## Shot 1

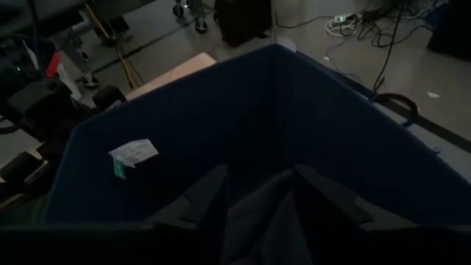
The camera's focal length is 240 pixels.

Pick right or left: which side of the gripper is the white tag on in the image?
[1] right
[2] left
[2]
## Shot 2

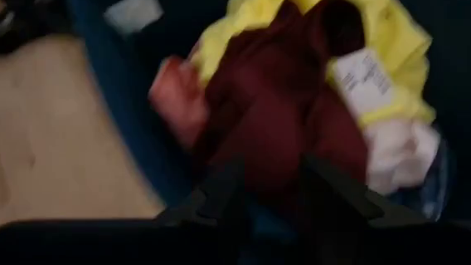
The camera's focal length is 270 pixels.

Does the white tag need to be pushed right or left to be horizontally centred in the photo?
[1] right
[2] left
[1]
